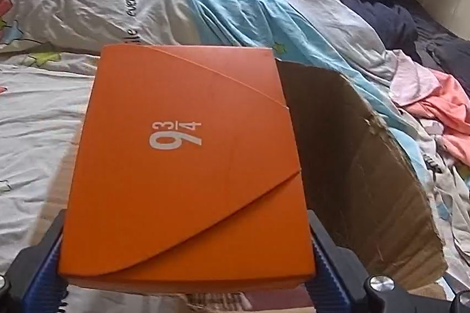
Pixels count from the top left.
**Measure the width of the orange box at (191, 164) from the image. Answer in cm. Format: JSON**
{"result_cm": 7.5}

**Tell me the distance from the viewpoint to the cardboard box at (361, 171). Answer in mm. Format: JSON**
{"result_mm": 282}

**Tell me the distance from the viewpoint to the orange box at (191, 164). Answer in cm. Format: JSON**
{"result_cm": 10.7}

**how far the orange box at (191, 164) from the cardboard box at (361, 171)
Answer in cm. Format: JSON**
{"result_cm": 24.0}

